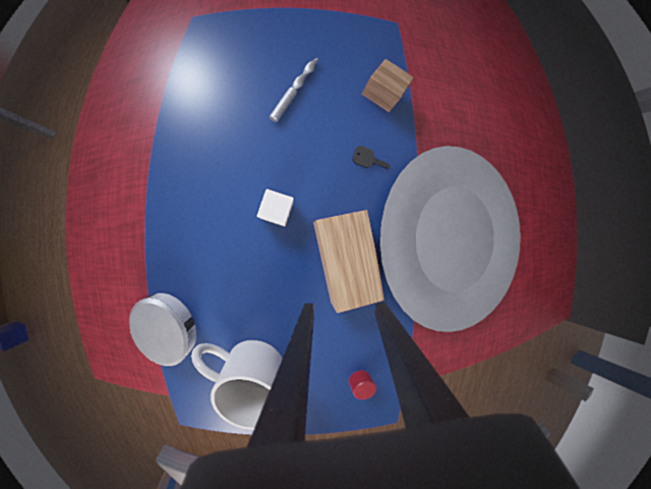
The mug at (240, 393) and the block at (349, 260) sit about 204 millimeters from each other.
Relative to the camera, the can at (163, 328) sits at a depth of 214 millimeters.
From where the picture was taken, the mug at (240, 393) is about 237 millimeters away.
